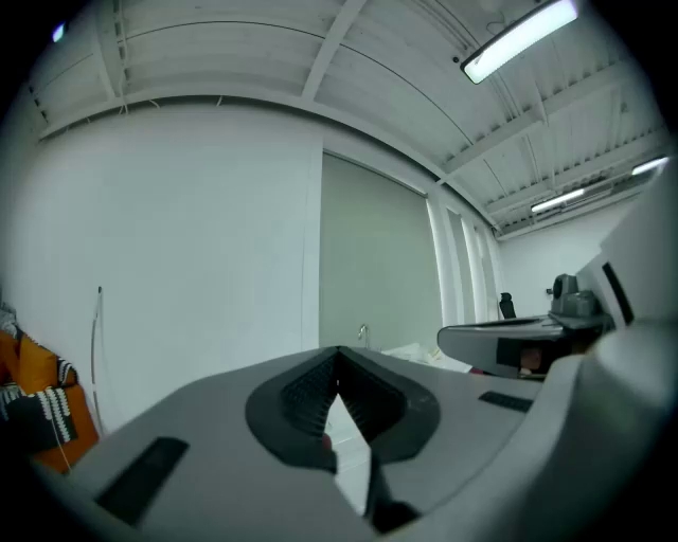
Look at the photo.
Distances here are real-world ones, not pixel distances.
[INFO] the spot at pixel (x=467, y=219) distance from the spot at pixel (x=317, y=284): 3052 millimetres
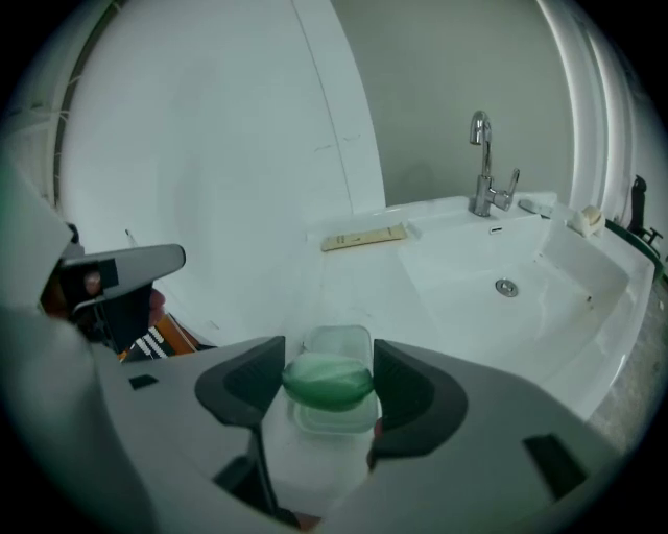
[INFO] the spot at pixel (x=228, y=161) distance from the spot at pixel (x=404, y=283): 537 millimetres
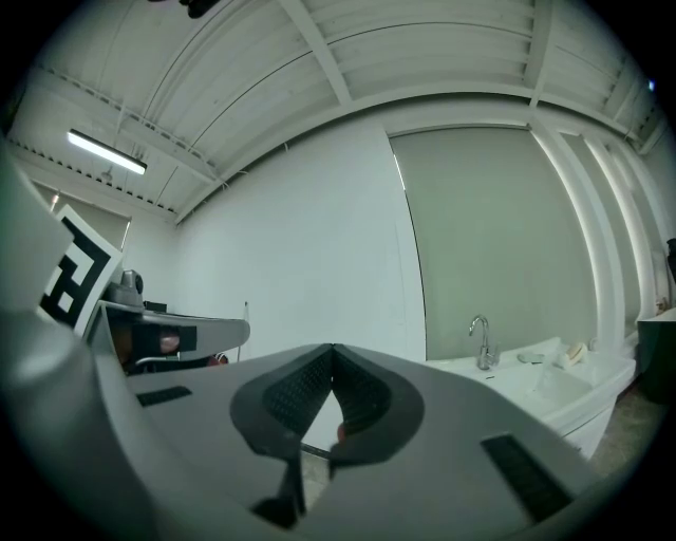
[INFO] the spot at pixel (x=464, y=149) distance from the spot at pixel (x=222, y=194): 2792 millimetres
